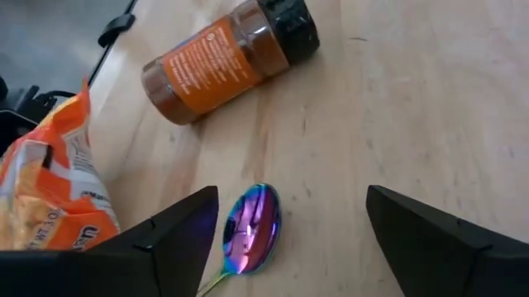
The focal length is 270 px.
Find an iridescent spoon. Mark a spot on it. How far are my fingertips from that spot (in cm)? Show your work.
Where the fingertips would meet: at (292, 195), depth ≈ 10.9 cm
Iridescent spoon: at (251, 227), depth ≈ 11.4 cm
Forward = object depth - fingertip depth = 11.4 - 10.9 = 0.5 cm
Right of the fingertips ≈ -1.7 cm
Down from the fingertips ≈ 1.5 cm
Total distance = √(forward² + right² + down²) = √(0.5² + (-1.7)² + 1.5²) = 2.3 cm
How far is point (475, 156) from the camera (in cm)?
10.4
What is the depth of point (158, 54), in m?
0.267
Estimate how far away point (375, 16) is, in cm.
16.6
